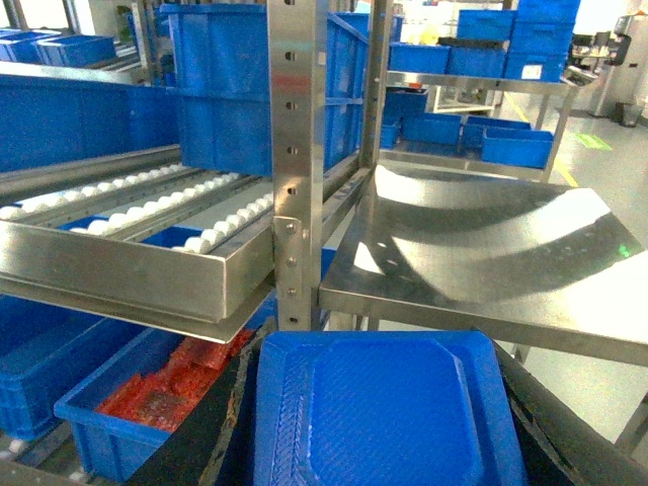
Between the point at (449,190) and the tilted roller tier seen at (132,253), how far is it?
30.0 inches
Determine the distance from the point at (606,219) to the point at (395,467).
39.0 inches
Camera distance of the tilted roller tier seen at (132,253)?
16.6 inches
